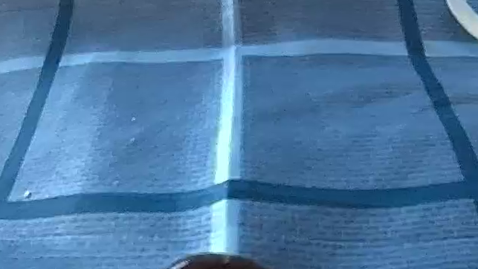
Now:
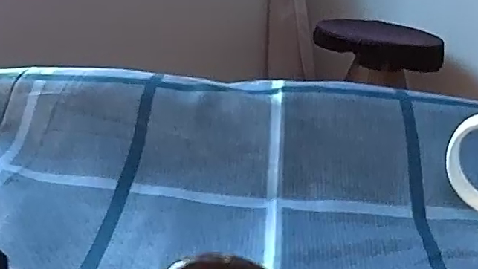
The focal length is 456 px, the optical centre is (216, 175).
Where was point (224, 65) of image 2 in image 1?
out of view
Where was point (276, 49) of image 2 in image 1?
out of view
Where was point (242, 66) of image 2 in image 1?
out of view
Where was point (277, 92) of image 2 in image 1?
out of view
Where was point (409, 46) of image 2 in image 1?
out of view
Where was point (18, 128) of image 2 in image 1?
out of view
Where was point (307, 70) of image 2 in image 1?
out of view
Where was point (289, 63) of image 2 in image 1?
out of view
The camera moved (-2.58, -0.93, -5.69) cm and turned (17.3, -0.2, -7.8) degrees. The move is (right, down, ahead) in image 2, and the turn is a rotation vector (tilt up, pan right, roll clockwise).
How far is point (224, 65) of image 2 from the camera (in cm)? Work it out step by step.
Same point in image 1: out of view, so can't triangulate
Estimated depth ≈ 218.9 cm
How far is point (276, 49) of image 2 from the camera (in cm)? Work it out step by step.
Same point in image 1: out of view, so can't triangulate
Estimated depth ≈ 241.0 cm
